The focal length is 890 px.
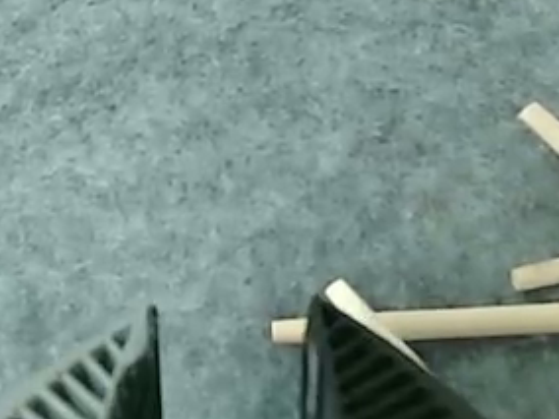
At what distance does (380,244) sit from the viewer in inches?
6.49

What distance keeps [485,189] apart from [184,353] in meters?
0.063

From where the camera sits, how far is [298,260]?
0.538 feet

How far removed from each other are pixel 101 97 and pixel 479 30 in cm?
7.6

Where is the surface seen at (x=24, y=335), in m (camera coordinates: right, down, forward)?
(-0.046, 0.023, 0.160)

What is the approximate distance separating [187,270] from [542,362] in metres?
0.063

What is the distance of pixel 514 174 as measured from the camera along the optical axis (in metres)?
0.169

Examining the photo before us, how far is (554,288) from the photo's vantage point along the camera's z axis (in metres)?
0.161

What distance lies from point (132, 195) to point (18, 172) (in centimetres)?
2.3

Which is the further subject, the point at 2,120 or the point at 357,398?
the point at 2,120

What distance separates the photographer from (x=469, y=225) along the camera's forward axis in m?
0.166

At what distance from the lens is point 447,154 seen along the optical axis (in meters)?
0.170

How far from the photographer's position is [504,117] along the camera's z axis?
0.173 metres

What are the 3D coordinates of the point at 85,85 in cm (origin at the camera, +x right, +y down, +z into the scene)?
(-3.9, -2.5, 17.6)

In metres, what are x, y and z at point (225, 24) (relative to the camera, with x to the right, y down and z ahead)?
(-0.011, -0.038, 0.181)

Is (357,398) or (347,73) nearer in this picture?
(357,398)

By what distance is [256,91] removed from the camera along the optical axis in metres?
0.175

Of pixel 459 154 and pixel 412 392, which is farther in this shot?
pixel 459 154

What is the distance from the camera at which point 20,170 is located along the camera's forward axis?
0.170m

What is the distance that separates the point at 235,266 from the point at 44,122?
4.8cm

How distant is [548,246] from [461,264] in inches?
0.62
